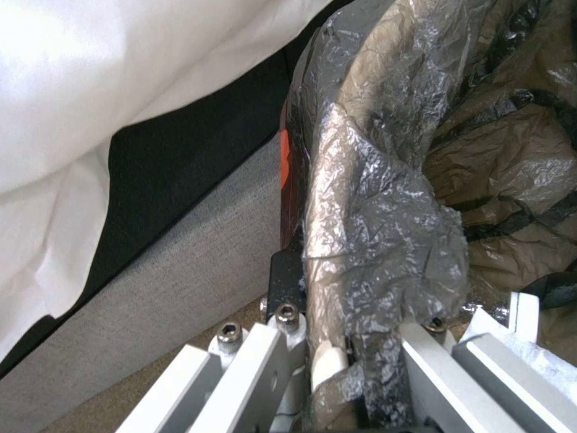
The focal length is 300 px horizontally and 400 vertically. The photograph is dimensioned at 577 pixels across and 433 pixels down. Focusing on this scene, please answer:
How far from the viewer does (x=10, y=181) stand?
113mm

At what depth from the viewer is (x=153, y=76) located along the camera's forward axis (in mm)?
138

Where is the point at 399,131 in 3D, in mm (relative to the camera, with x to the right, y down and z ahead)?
(41, -23, 110)

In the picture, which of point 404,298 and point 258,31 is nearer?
point 404,298

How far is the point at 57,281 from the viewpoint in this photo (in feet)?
0.51

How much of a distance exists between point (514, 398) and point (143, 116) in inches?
6.99

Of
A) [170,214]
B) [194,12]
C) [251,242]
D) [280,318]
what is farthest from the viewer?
[251,242]

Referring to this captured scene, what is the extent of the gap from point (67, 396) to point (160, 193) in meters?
0.25

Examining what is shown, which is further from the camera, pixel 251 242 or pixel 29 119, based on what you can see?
pixel 251 242

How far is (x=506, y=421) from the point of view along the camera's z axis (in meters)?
0.06

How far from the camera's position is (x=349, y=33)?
117 mm

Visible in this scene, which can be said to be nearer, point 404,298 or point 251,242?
point 404,298

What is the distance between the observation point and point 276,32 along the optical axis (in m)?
0.19

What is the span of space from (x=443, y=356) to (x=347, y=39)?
89 mm

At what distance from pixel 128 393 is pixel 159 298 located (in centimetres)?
13.7

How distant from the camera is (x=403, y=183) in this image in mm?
95

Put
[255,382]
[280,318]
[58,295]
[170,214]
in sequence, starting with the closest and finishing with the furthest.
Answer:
[255,382], [280,318], [58,295], [170,214]

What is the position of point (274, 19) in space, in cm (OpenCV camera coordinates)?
(-0.8, -8.9, 18.1)

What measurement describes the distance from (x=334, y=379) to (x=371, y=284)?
0.88 inches

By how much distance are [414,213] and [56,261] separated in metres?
0.17

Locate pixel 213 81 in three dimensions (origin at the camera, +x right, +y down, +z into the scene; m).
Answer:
(-0.046, -0.062, 0.185)

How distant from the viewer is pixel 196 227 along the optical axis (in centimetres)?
26.6

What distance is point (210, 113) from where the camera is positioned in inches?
8.94
